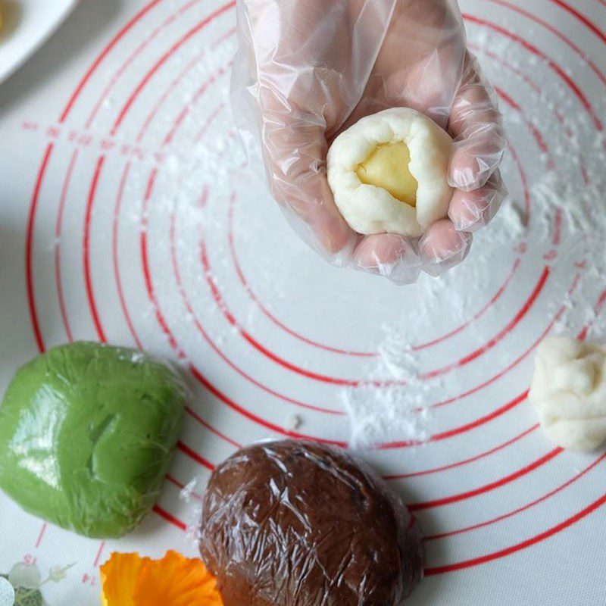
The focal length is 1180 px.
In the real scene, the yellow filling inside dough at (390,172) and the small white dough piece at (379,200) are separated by 1.3 centimeters, point to point.
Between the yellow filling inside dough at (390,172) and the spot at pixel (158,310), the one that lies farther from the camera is the spot at pixel (158,310).
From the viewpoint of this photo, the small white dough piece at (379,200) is 42.1 centimeters away.
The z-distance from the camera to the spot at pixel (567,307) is 47.8 centimeters.
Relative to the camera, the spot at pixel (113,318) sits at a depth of 49.8 centimeters.
